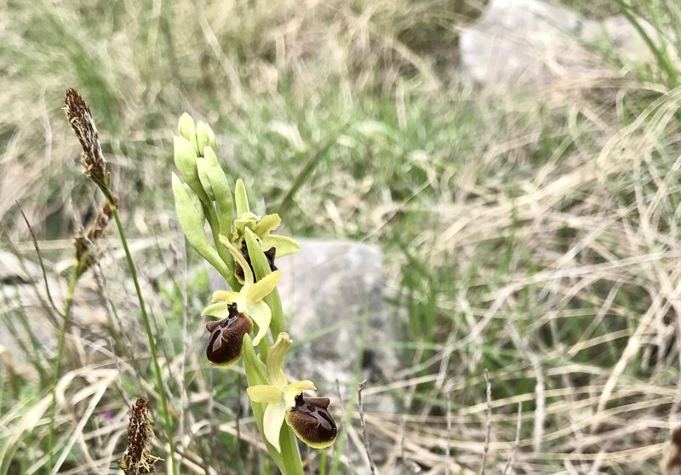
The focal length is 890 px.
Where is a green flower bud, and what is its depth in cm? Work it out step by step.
Position in the image: (195, 225)
Endpoints: (173, 174), (226, 277)
Span in pixels = √((226 − 173)² + (277 − 174)²) = 116 px
True span ≈ 2.4 cm
Distance from the camera = focal length × true span ÷ span in pixels = 890 × 2.4 ÷ 116 = 18.4 cm
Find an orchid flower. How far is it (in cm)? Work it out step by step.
Position in the image: (291, 403)
Endpoints: (267, 353), (317, 448)
Span in pixels = √((317 − 267)² + (448 − 353)²) = 107 px
True span ≈ 2.2 cm
Distance from the camera = focal length × true span ÷ span in pixels = 890 × 2.2 ÷ 107 = 18.3 cm
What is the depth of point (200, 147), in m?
0.184
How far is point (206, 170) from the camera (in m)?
0.179
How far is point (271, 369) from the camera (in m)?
0.183
